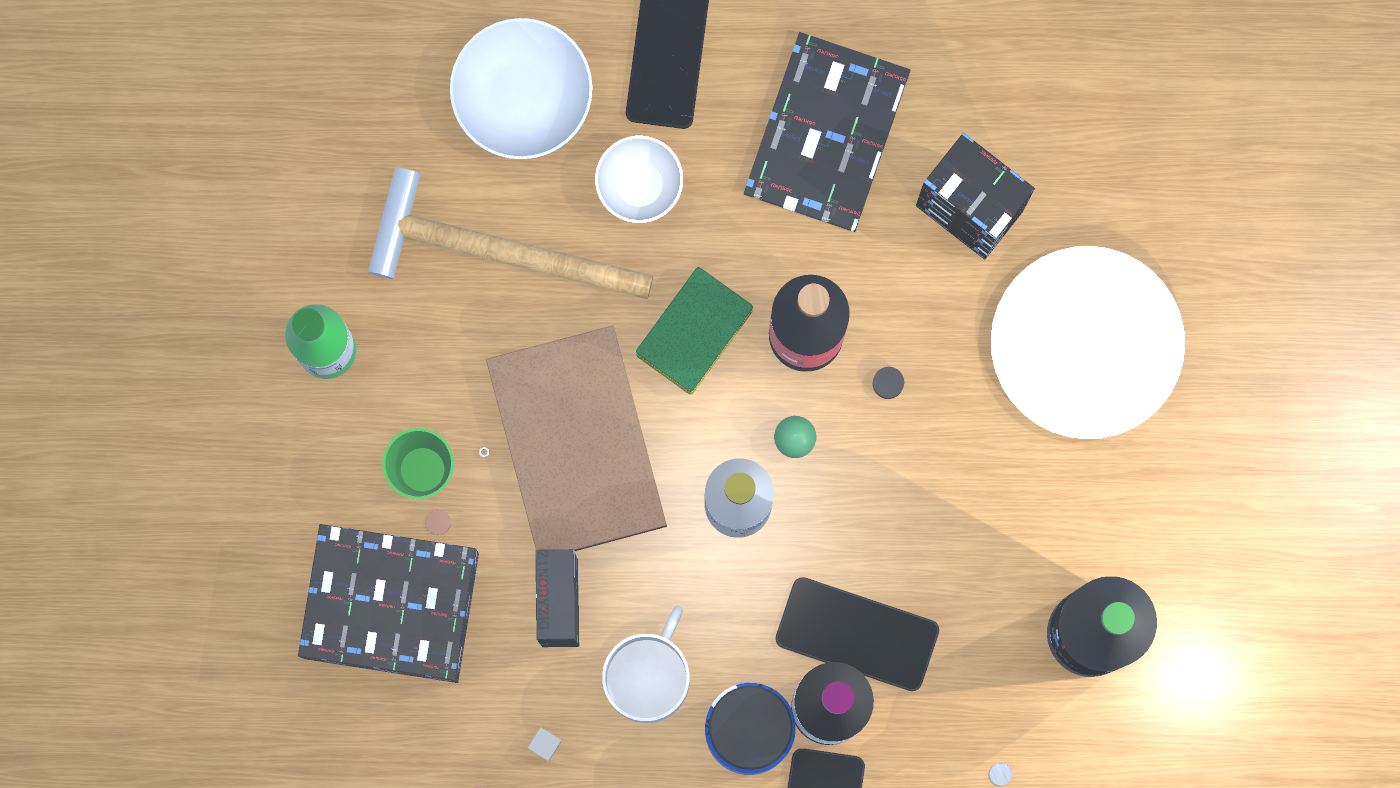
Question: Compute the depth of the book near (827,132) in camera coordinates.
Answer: 4.65 meters.

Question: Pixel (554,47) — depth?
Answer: 4.66 meters.

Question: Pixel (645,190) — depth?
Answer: 4.66 meters.

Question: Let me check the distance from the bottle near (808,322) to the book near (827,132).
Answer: 0.32 meters.

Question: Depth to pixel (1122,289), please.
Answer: 4.64 meters.

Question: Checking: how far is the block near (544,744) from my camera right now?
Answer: 4.58 meters.

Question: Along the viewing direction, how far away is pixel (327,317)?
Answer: 4.48 meters.

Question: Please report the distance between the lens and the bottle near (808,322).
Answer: 4.40 meters.

